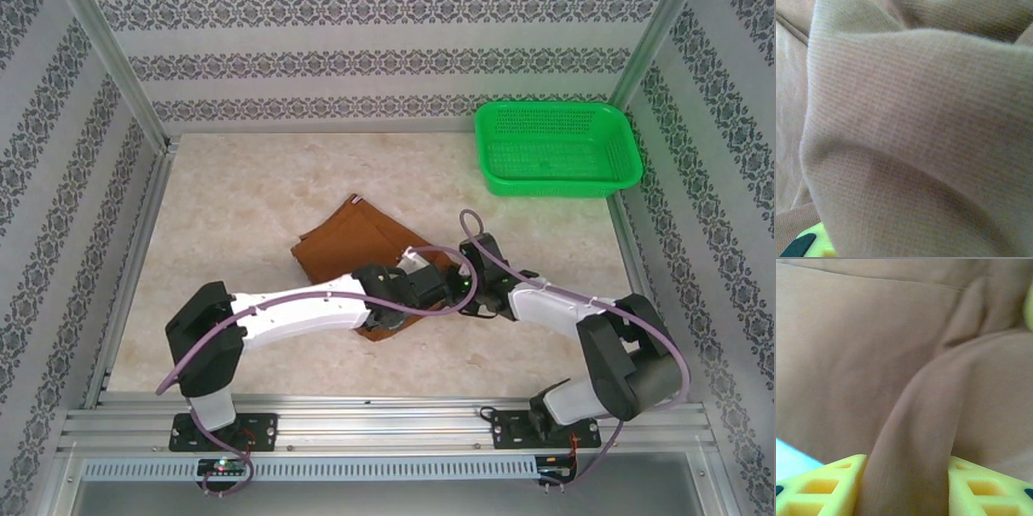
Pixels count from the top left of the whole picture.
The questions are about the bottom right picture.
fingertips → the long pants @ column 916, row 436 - 1.8 cm
